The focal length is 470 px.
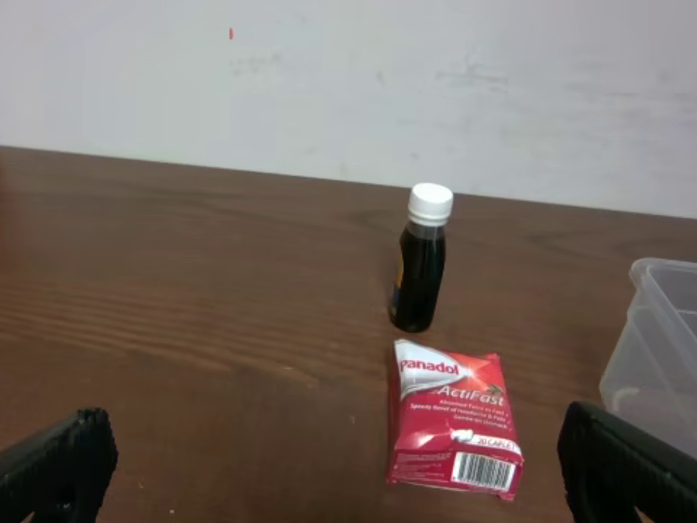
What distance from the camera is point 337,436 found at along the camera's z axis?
287mm

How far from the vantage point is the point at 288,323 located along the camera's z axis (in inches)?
14.65

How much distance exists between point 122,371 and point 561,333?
334mm

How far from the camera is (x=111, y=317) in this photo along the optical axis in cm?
36.1

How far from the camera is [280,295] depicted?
401 mm

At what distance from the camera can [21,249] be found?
0.432m

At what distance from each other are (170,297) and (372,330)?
0.170 m

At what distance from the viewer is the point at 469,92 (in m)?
0.527

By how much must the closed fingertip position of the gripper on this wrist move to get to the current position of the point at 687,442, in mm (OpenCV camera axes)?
(175, 57, 147)

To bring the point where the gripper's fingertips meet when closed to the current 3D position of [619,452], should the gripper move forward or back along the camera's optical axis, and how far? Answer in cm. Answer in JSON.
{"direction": "back", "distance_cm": 2.3}

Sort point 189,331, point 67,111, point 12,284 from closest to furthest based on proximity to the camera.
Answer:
point 189,331 < point 12,284 < point 67,111

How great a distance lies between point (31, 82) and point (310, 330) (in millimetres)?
524

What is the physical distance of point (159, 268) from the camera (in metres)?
0.421

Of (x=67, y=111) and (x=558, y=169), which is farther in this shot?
(x=67, y=111)

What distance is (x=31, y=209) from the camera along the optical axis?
1.625 ft

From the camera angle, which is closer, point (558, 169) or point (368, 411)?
point (368, 411)

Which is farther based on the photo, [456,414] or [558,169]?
[558,169]

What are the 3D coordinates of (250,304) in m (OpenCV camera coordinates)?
(-0.081, 0.036, 0.388)

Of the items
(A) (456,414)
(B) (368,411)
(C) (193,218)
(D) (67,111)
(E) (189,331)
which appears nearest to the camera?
(A) (456,414)

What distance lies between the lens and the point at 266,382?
31.8 centimetres

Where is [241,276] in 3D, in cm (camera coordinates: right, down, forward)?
(-9.6, 1.4, 41.9)

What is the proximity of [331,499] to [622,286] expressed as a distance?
0.347 meters

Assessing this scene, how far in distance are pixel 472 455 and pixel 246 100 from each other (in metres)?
0.469

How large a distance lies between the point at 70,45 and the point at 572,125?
0.598m

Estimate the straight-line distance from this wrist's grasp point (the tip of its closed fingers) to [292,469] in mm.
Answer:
192

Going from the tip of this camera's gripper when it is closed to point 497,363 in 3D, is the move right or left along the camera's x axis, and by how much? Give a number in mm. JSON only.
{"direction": "right", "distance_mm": 100}

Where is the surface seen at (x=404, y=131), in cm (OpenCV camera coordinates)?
(6.5, -15.3, 55.8)
